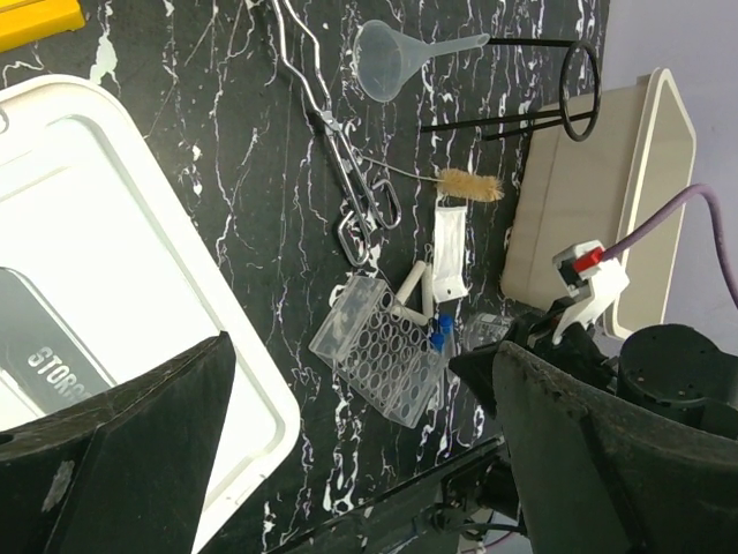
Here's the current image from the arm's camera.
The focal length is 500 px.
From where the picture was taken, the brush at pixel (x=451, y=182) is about 49 cm away.
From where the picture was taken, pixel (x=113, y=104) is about 26 cm away.
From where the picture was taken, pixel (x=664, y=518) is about 6 cm away.
